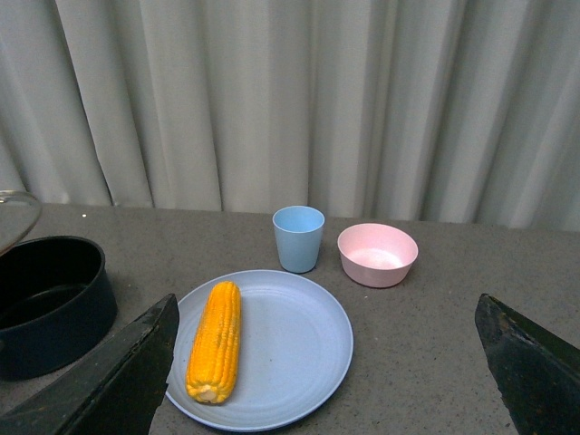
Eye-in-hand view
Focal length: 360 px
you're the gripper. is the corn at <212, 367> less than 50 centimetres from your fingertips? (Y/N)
Y.

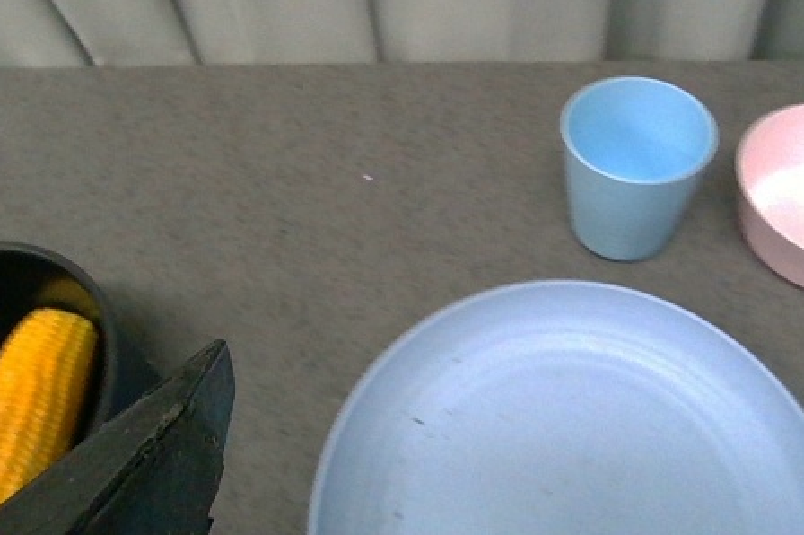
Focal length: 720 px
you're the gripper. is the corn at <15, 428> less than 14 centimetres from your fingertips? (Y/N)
N.

